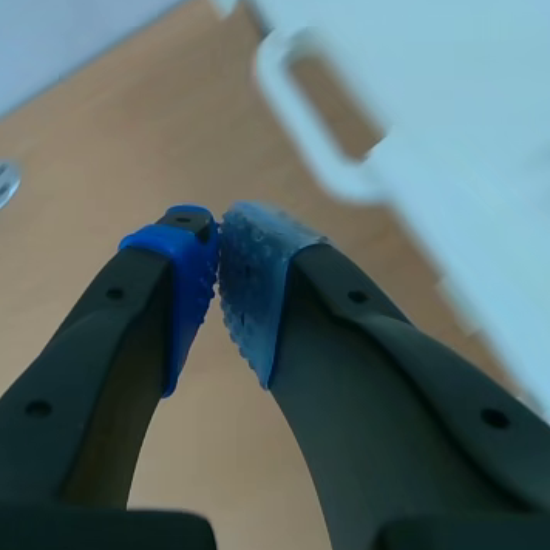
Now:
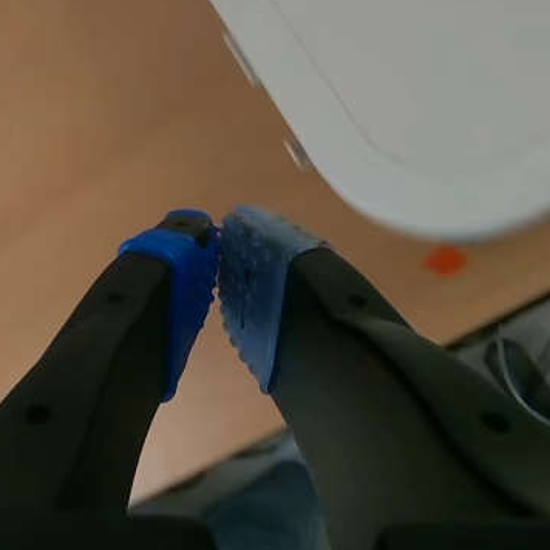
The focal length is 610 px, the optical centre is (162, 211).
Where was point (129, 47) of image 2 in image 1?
hidden
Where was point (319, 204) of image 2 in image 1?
hidden
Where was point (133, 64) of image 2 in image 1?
hidden
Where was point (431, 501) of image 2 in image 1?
on the gripper
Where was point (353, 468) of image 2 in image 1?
on the gripper
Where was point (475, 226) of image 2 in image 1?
out of view
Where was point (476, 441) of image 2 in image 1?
on the gripper
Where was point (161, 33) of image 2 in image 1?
hidden
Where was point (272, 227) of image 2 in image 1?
on the gripper
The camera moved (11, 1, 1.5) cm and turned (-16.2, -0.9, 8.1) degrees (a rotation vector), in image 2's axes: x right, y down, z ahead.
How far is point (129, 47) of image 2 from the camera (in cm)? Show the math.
Match in image 1: hidden, so can't triangulate
Estimated depth ≈ 55.9 cm
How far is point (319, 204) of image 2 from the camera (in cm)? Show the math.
Match in image 1: hidden, so can't triangulate
Estimated depth ≈ 46.2 cm
